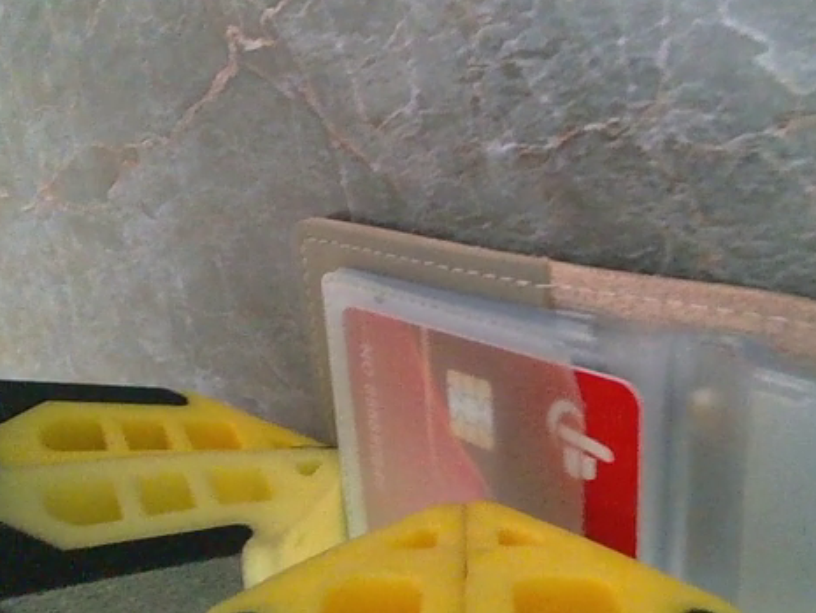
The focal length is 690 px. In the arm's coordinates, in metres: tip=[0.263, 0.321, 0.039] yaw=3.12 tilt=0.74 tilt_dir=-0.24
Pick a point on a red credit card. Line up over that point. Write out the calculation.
Red credit card: at (464, 418)
Going straight down, the gripper lands at: (517, 501)
Offset right in the picture ≈ -0.010 m
Offset up in the picture ≈ 0.010 m
Picture right, in the arm's axes = (cos(yaw), sin(yaw)) = (cos(3.12), sin(3.12)) = (-1.000, 0.022)
Picture up, in the arm's axes = (-sin(yaw), cos(yaw)) = (-0.022, -1.000)
Move = offset right · picture right + offset up · picture up = -0.010 · (-1.000, 0.022) + 0.010 · (-0.022, -1.000) = (0.010, -0.010) m
Goal = tip + move = (0.263, 0.321) + (0.010, -0.010) = (0.273, 0.311) m
Length of the move = √(0.010² + (-0.010)²) = 0.014 m
Lined up before moving (within 0.02 m)? 0.014 < 0.02, so yes
